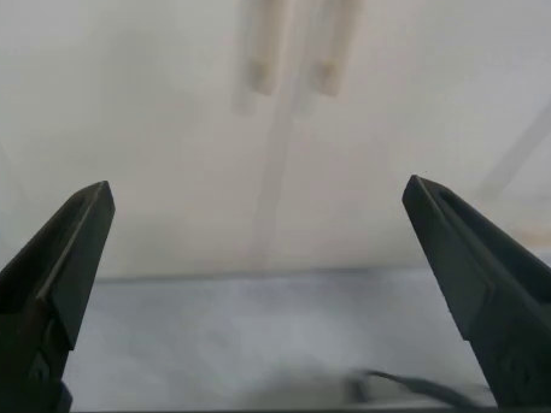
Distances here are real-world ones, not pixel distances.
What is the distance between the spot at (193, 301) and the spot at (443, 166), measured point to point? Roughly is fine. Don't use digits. fifty-five centimetres
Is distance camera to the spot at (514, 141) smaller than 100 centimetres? yes
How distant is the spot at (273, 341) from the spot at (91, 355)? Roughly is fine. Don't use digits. thirty-seven centimetres
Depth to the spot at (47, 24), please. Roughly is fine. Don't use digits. thirty-six centimetres
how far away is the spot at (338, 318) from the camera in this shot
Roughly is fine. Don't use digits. eighty-eight centimetres
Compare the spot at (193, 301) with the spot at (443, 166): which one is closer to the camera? the spot at (443, 166)
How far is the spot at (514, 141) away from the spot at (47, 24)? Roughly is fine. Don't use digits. sixty-seven centimetres
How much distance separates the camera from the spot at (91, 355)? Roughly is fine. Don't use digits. seventy-three centimetres
